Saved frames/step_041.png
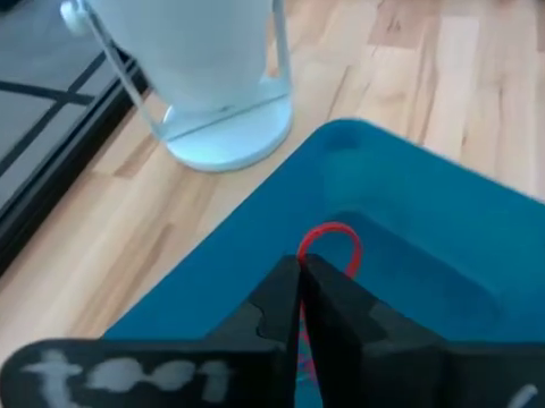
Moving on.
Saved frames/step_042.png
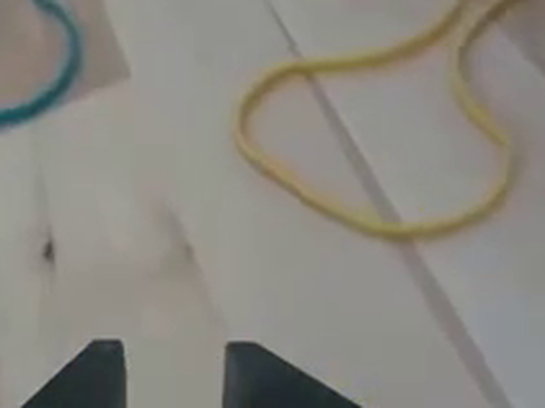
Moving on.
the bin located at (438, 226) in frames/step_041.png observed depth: 18.9 centimeters
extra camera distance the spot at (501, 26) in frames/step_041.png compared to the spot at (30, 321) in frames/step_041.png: 8.9 centimeters
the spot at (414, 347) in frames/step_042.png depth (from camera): 17.1 centimeters
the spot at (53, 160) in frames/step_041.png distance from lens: 28.6 centimeters
